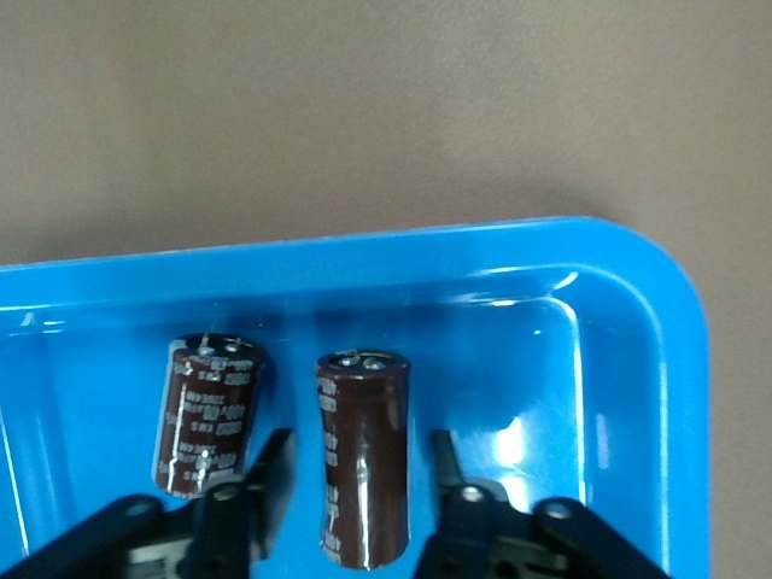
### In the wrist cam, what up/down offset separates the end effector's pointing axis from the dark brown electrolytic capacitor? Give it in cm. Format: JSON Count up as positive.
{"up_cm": 2.1}

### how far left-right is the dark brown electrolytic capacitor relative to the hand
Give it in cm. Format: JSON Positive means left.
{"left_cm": -0.3}

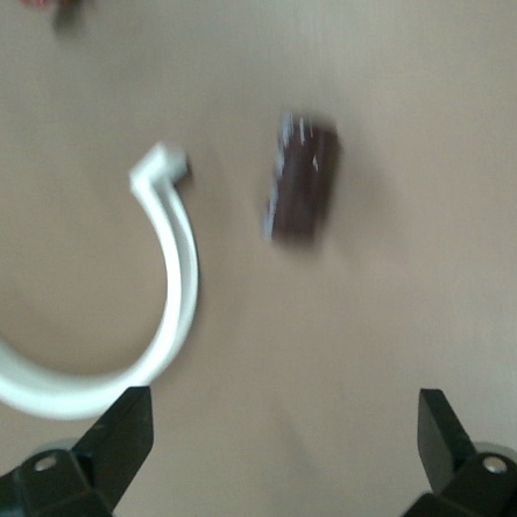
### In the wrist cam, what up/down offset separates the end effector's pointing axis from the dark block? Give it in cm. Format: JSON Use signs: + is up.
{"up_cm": 8.8}

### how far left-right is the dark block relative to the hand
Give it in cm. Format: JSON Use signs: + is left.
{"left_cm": -0.4}

